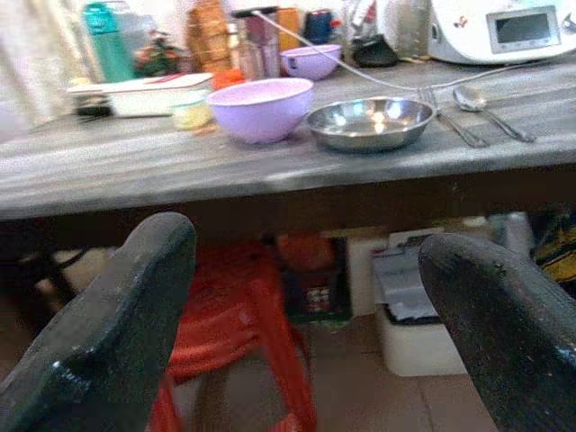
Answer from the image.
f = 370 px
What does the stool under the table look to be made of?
Red plastic
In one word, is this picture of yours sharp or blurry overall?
Blurry
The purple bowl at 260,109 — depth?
~43.6 centimeters.
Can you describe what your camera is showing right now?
I see a cluttered grey table with bowls, a fork and a spoon on it, a red stool and other items underneath, and my two dark gripper fingers in the foreground.
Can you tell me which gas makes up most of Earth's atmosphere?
Nitrogen makes up most of Earth's atmosphere.
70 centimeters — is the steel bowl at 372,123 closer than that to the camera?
Yes.
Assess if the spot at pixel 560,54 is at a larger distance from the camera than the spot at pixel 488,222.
No.
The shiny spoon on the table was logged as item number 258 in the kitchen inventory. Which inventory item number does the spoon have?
The spoon is item number 258.
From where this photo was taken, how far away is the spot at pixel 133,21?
~92.2 centimeters.
